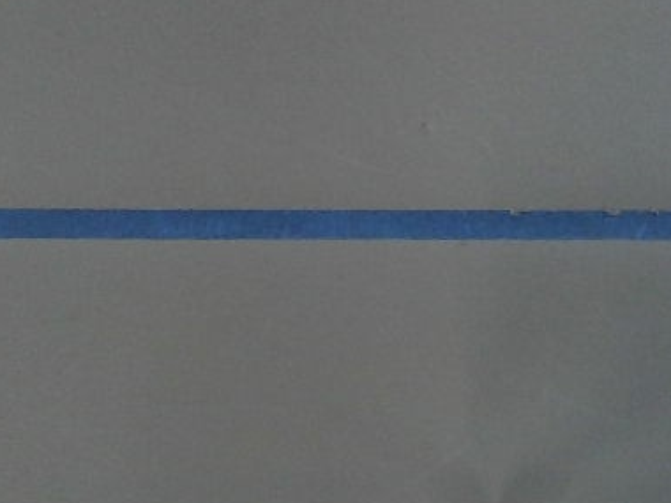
Question: please estimate depth for the surface at (255, 475)
Answer: Roughly 0.257 meters.

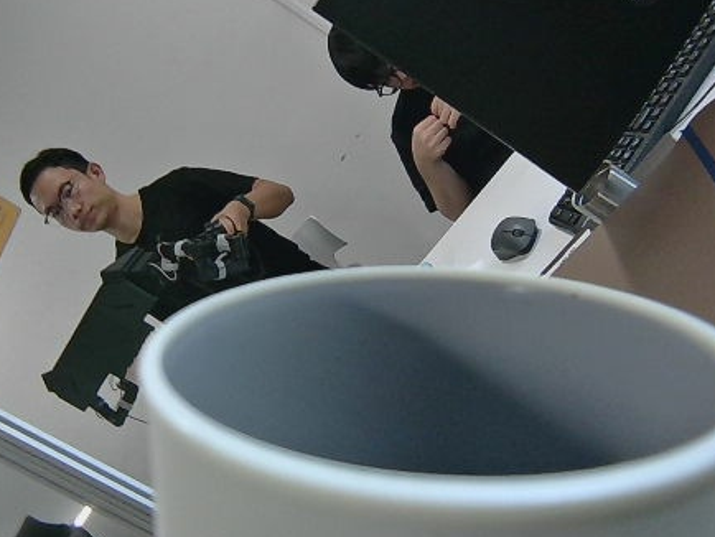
Question: please estimate depth for the surface at (658, 519)
Answer: Roughly 0.083 meters.

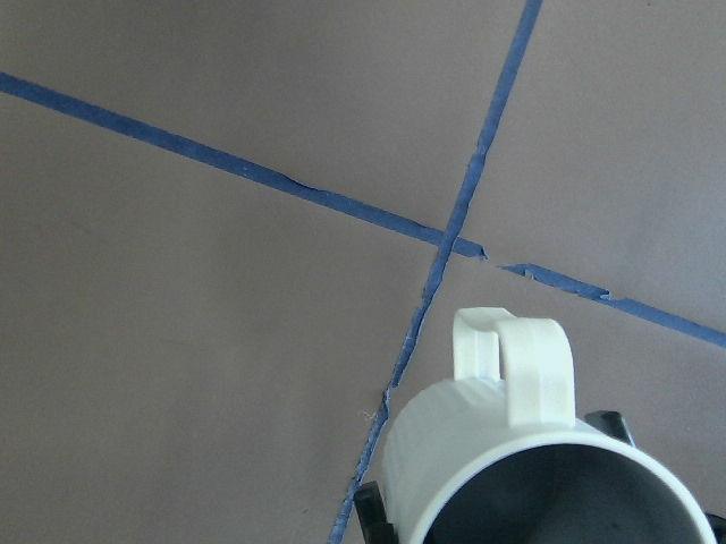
Question: please estimate depth for the surface at (22, 519)
Answer: Roughly 0.328 meters.

